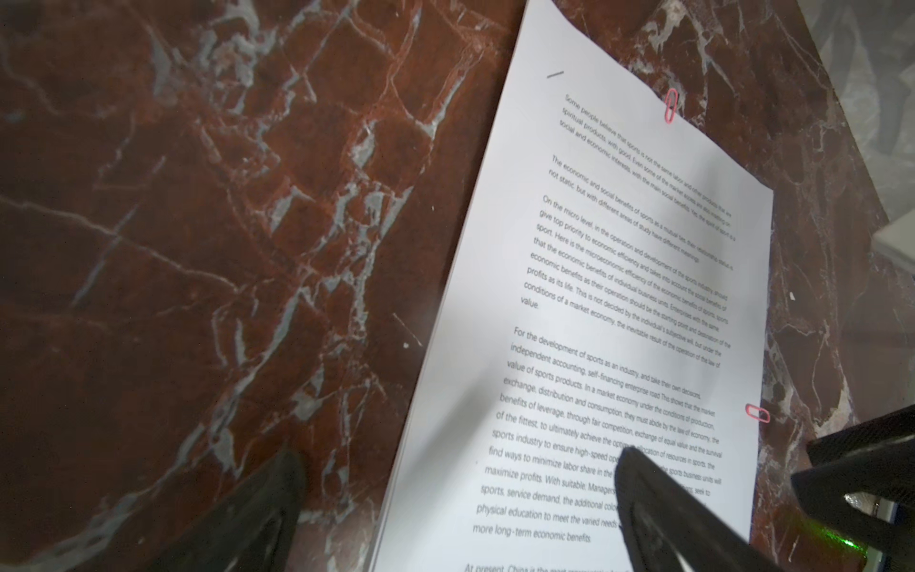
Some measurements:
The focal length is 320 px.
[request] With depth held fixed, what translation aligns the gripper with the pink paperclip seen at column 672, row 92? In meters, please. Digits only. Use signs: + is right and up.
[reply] (0.130, 0.098)
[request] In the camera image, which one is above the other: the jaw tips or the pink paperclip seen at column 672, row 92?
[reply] The pink paperclip seen at column 672, row 92
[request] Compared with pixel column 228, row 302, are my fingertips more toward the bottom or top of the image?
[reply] Bottom
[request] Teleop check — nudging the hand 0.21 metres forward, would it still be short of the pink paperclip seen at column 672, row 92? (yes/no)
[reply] No
